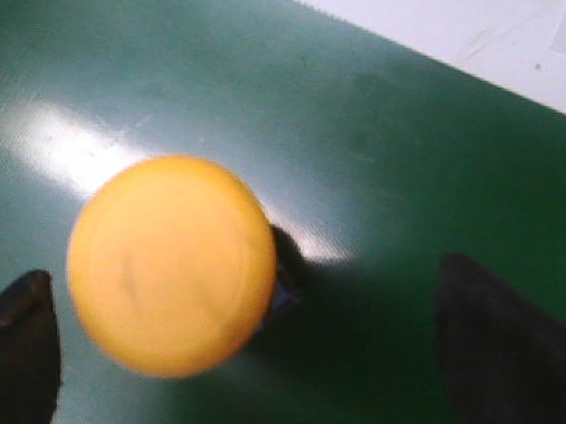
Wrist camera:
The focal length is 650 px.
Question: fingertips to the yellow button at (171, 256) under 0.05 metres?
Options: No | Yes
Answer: Yes

